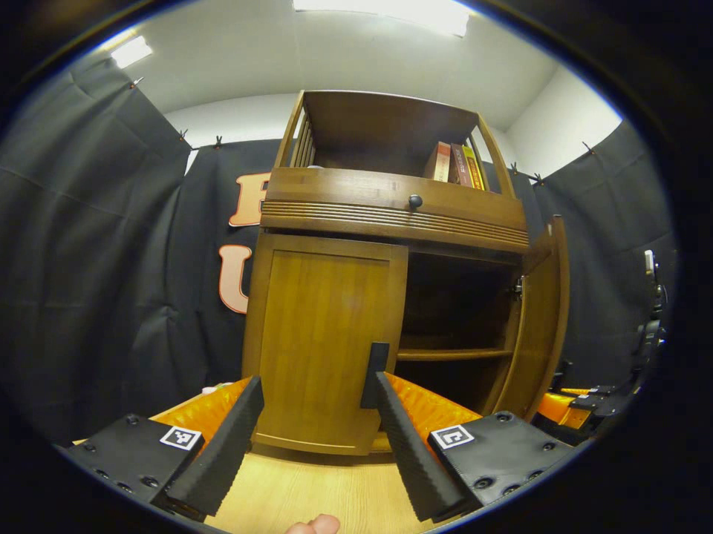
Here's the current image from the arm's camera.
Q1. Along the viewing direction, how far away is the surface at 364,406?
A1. About 34.8 centimeters.

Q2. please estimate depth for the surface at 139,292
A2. Looks like 63.5 centimeters.

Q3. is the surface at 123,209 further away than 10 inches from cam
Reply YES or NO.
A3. YES

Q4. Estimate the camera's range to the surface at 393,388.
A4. Maybe 13.0 centimeters.

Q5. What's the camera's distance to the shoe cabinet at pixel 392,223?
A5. Maybe 43.1 centimeters.

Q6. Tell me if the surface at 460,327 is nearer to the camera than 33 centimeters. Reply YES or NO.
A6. NO

